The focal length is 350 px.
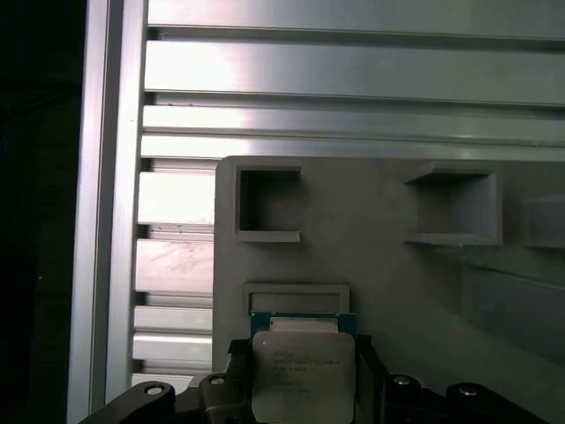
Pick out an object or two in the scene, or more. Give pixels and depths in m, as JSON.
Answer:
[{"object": "cpu", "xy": [302, 372], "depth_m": 0.143}, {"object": "grey fixture", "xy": [388, 266], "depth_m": 0.199}]

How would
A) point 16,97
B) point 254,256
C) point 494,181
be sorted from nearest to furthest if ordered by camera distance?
point 494,181 → point 254,256 → point 16,97

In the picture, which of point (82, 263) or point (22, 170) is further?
point (22, 170)

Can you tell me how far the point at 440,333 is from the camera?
0.649 ft

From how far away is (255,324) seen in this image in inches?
6.21

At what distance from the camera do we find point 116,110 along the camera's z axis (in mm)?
210

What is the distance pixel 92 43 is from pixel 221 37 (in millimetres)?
78

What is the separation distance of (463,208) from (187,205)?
0.154 m

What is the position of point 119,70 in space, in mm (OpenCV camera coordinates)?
(-98, -88, 211)

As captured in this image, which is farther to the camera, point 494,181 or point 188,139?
point 188,139

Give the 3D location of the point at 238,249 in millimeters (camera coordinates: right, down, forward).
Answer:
(-24, 19, 200)

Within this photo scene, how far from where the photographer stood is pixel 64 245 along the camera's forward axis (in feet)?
3.431

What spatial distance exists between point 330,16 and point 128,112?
0.135 metres

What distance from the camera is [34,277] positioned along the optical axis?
1.043 metres

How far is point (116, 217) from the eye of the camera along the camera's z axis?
208 mm

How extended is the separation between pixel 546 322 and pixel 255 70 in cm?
19.2

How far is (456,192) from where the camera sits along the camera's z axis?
0.624ft

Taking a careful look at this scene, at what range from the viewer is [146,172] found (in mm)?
209
